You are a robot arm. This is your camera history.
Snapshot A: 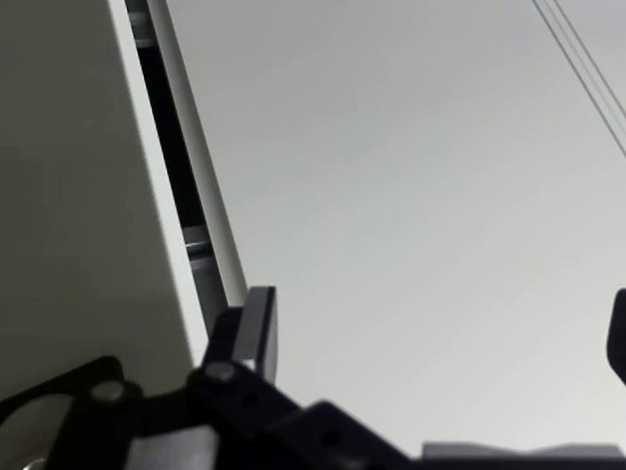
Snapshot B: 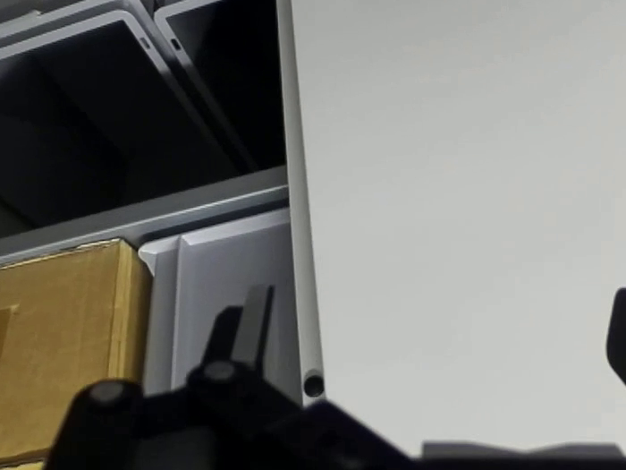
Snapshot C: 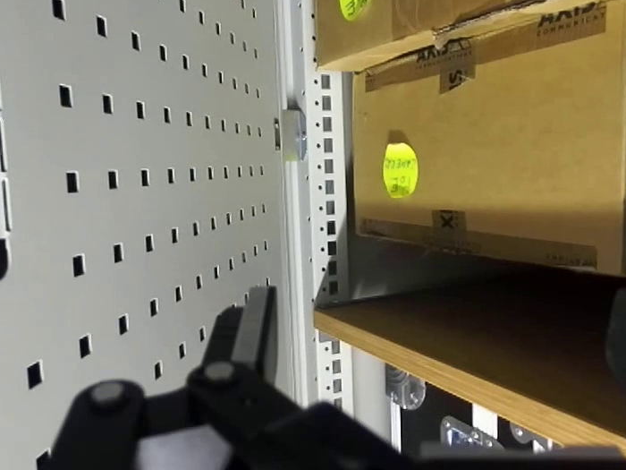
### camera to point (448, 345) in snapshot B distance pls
Looking through the camera, point (448, 345) in snapshot B is about 37.2 cm away.

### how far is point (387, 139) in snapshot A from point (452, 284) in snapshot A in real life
The distance from point (452, 284) in snapshot A to point (387, 139) in snapshot A is 22.2 cm.

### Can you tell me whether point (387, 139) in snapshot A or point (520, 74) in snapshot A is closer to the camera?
From the camera's viewpoint, the closer of point (387, 139) in snapshot A and point (520, 74) in snapshot A is point (387, 139) in snapshot A.

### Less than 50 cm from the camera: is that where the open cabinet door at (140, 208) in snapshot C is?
yes

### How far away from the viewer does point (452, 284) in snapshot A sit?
The picture puts point (452, 284) in snapshot A at a depth of 74.8 cm.

